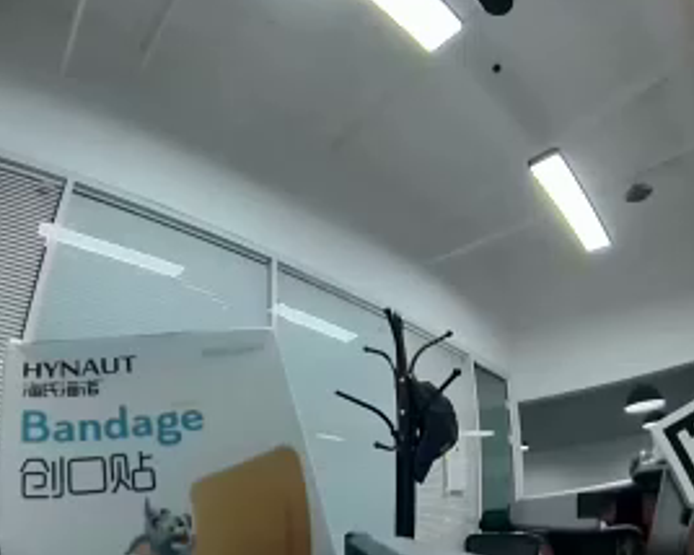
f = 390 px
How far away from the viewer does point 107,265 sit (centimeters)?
About 124.8 centimeters
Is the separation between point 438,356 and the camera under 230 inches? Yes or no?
Yes
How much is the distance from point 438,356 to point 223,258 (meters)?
About 1.688 meters
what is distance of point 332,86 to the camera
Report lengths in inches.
About 86.0 inches
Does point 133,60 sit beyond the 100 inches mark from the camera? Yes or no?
No
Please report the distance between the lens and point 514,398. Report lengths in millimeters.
About 3573 millimeters
